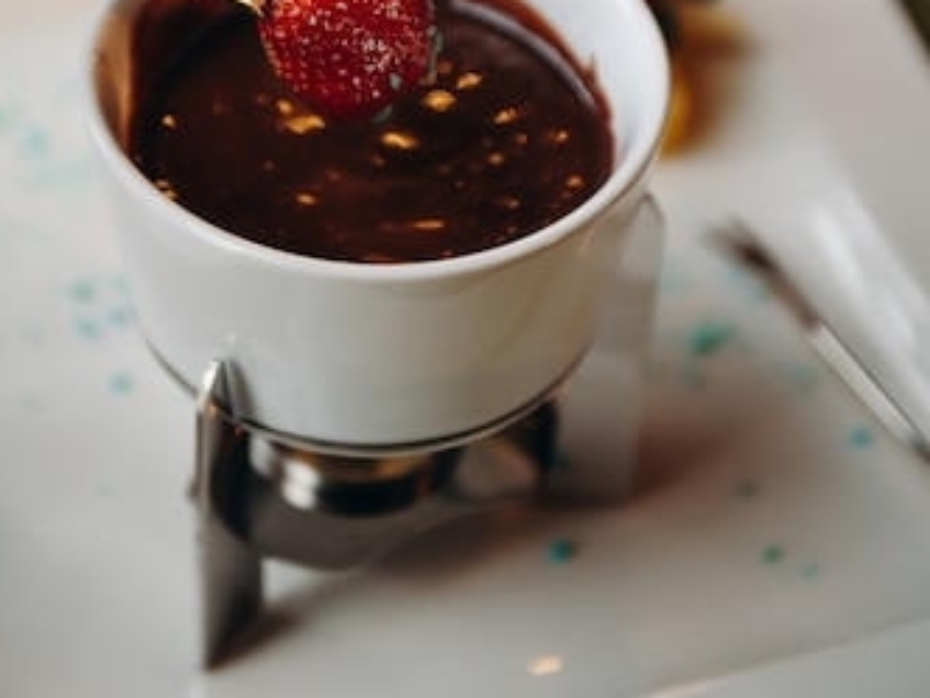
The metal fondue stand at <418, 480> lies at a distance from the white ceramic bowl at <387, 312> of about 7cm.
